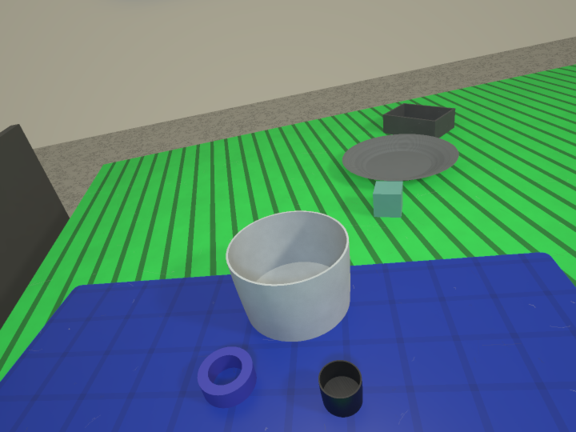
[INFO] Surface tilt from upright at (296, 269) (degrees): 90
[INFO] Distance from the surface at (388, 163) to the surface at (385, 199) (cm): 17.4
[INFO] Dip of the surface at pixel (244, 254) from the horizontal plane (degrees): 87
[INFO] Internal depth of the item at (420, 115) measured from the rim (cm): 3.7
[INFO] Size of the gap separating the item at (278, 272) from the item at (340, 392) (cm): 5.1
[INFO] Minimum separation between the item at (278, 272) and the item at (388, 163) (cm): 20.2
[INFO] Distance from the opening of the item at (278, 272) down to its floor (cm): 7.2
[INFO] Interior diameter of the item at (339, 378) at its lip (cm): 3.3
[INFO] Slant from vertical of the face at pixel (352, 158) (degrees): 64
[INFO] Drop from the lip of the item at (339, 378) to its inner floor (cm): 2.0
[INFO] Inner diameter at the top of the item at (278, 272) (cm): 12.4
